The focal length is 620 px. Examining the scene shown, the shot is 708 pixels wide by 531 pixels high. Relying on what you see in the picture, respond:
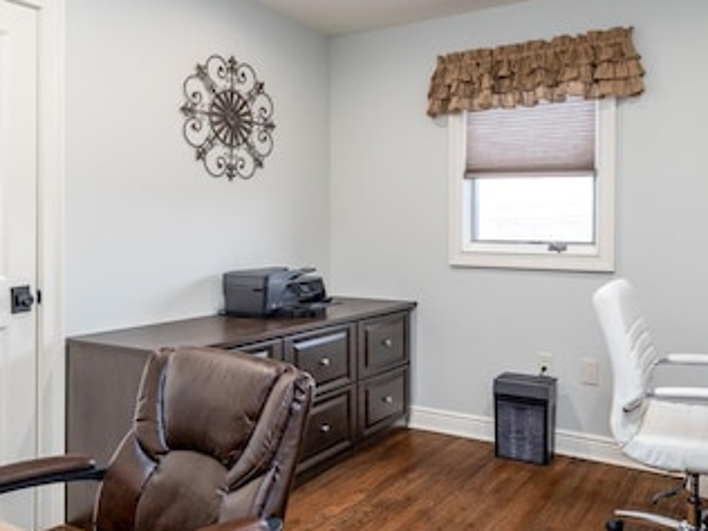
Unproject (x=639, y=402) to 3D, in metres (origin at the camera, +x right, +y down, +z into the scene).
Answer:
(1.05, 0.50, 2.23)

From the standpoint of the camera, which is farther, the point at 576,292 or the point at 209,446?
the point at 576,292

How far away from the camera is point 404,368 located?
13.0 feet

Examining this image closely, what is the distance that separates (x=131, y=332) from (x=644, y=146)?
272cm

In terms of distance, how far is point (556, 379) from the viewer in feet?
11.3

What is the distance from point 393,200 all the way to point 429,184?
0.93ft

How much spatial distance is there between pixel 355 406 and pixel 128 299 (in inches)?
52.4

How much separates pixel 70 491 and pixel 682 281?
3.02m

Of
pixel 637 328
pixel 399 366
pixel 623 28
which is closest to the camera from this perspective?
pixel 637 328

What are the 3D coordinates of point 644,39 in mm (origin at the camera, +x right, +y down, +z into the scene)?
(1543, -1202, 3121)

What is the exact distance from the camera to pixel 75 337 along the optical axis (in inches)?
112

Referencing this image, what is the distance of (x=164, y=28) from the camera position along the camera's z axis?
3.15 meters

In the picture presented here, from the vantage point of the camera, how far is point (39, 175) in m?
2.70

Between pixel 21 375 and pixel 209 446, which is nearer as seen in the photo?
pixel 209 446

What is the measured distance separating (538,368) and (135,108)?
254 centimetres

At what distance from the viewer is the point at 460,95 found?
3654 millimetres

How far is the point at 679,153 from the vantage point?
3066mm

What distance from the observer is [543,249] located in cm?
357

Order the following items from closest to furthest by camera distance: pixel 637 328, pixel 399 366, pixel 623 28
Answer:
pixel 637 328 → pixel 623 28 → pixel 399 366

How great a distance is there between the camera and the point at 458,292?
3.83 meters

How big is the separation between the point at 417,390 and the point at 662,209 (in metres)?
1.85

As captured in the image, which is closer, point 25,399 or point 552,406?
point 25,399

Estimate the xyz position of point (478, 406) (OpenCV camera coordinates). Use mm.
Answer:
(769, 847, 3793)
